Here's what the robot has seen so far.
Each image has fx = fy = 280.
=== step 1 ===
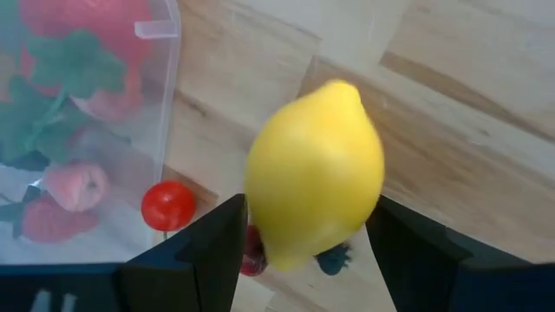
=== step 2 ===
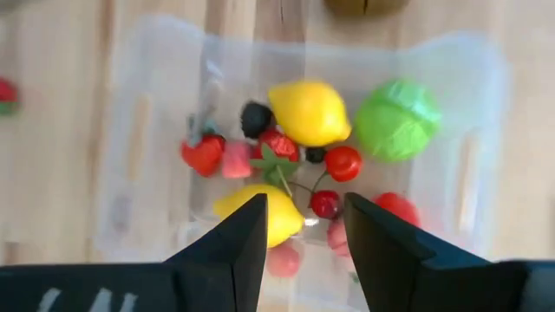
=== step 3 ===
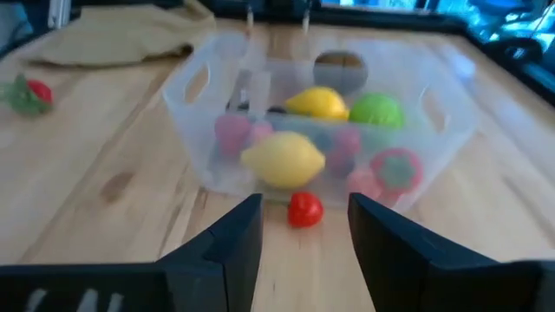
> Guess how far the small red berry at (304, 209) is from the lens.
about 19.6 centimetres
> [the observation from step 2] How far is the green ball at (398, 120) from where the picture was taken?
about 17.1 centimetres
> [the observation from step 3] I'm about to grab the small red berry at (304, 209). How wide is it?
about 2.5 centimetres
